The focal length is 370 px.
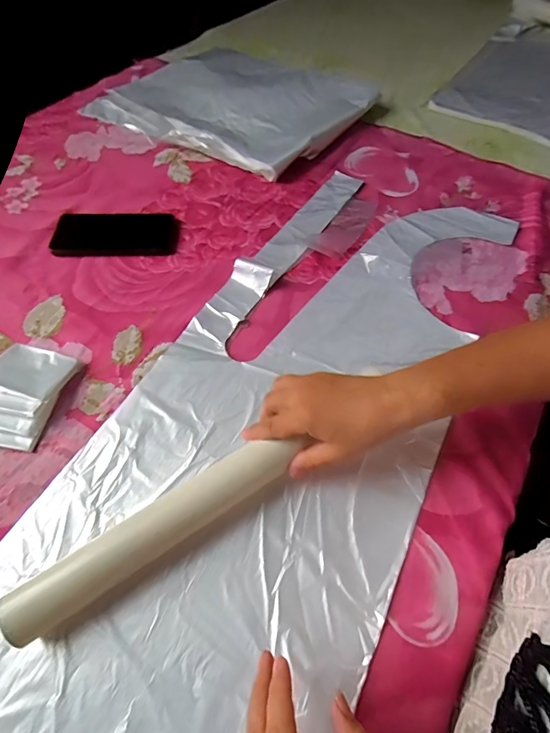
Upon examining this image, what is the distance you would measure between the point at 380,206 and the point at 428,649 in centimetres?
53.5

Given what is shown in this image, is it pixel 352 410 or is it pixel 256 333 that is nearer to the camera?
pixel 352 410

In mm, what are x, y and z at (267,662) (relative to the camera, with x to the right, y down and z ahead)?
(-5, 189, 234)

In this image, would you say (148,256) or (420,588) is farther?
(148,256)

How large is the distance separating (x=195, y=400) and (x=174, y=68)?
0.71 m

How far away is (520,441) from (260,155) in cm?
53.8

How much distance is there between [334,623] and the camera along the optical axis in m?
0.29

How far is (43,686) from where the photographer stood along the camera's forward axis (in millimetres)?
264

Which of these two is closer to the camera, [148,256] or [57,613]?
[57,613]

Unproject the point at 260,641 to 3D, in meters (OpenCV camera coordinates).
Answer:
(-0.011, 0.211, 0.282)

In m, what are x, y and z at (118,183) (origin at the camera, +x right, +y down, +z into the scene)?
(-0.245, -0.285, 0.574)

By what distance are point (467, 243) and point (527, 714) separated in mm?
500

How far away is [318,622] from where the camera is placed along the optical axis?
28.8 centimetres

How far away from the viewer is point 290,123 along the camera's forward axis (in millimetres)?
627

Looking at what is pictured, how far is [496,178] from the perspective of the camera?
0.59 m

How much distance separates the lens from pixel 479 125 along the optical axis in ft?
2.12

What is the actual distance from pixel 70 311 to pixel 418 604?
47.0cm

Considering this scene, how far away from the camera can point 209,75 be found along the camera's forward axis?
71.1 centimetres

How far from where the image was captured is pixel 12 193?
55.7 centimetres

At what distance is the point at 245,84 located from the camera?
68.8 cm

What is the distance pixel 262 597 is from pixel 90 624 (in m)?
0.13

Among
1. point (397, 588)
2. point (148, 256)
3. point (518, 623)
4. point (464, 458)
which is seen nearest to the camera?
point (518, 623)

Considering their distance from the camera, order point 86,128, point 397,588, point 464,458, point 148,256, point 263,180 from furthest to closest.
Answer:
point 86,128, point 263,180, point 148,256, point 464,458, point 397,588
